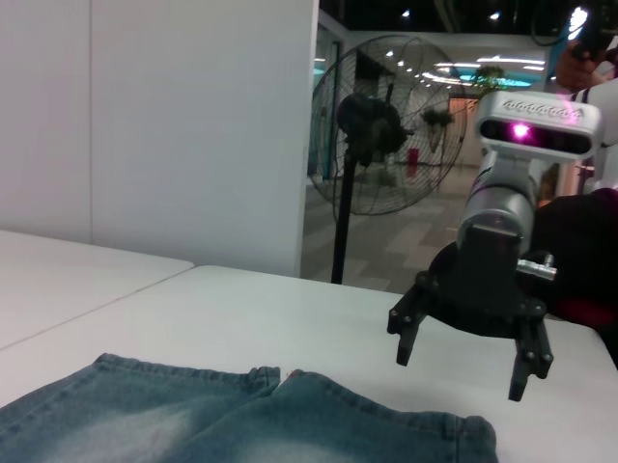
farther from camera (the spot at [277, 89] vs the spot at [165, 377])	The spot at [277, 89].
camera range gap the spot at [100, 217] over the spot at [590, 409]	495 mm.
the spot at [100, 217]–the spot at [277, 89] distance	385 mm.
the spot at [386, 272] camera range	3096 mm.
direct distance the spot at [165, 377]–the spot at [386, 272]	2640 mm.
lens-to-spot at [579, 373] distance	609 mm.
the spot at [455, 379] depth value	572 mm.
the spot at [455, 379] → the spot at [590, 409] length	118 mm.
